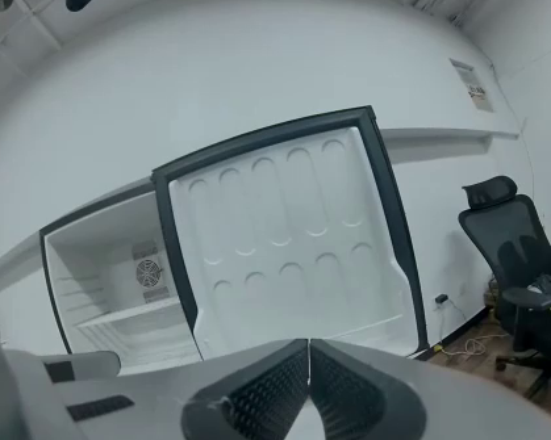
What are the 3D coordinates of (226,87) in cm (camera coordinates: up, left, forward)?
(63.8, 24.8, 89.0)

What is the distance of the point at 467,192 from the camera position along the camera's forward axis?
762 millimetres

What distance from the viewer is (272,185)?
1.050 ft

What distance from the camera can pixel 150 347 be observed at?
52.2cm

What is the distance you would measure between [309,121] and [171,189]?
0.26 meters

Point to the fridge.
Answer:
(113, 279)

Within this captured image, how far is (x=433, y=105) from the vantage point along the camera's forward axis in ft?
3.19

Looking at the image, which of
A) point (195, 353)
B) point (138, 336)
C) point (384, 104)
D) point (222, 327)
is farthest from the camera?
point (384, 104)

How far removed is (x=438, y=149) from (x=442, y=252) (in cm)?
72.3

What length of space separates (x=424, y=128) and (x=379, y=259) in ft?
3.75

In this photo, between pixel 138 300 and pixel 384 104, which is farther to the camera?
pixel 384 104

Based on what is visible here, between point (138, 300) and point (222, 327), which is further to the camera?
point (138, 300)

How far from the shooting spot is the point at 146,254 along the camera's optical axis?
1.879 feet

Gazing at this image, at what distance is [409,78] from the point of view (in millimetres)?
993

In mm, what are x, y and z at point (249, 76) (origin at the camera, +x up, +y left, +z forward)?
(710, 149, 905)

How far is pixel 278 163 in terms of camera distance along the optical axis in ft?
1.05

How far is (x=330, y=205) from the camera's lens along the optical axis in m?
0.30

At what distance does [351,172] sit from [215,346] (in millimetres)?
354
